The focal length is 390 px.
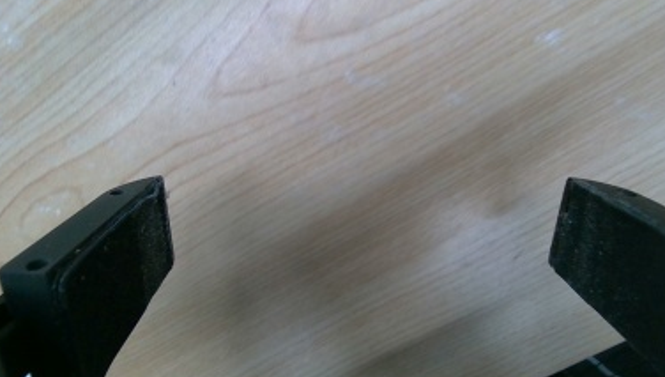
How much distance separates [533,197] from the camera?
0.114 m

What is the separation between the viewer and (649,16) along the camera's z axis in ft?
0.334

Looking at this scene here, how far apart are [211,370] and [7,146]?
3.93 inches

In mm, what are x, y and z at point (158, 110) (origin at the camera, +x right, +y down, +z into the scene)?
(-53, -23, 114)

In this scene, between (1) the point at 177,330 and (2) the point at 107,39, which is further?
(1) the point at 177,330

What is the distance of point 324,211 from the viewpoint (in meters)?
0.119

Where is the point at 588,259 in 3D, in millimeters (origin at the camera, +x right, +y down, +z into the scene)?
(52, 15, 80)

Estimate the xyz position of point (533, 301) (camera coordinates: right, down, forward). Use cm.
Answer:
(6.2, 3.5, 12.1)

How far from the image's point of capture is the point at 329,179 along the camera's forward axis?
11.6 centimetres

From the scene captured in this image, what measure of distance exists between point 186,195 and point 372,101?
0.210 feet

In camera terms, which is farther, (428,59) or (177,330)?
(177,330)

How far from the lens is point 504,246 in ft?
0.386

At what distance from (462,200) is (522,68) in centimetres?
4.0

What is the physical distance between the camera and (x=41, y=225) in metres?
0.124

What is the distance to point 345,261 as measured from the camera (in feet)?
0.399

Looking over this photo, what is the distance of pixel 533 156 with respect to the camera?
0.112m

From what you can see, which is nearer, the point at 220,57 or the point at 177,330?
the point at 220,57

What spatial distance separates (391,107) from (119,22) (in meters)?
0.083

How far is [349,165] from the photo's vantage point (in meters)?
0.115

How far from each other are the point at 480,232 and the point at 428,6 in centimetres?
6.7

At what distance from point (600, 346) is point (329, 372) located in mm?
87
